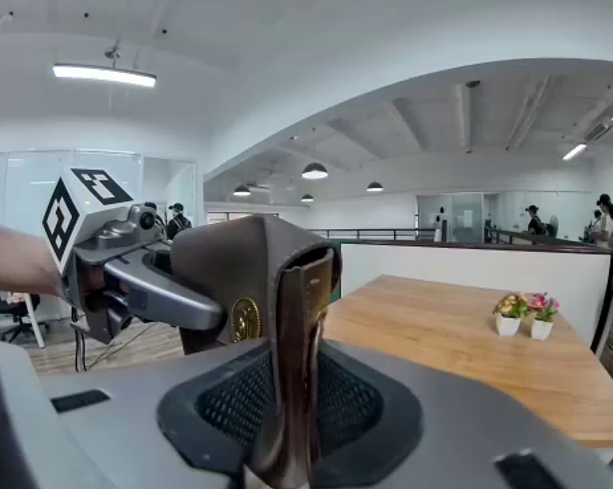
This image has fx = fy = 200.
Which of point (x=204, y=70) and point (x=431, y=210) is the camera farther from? That would be point (x=431, y=210).
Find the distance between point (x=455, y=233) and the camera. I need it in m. Point (x=455, y=233) sits about 6.31 m away.
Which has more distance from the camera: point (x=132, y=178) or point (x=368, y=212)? Point (x=368, y=212) is farther.
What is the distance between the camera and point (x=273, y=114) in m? I'd say 2.09 m.
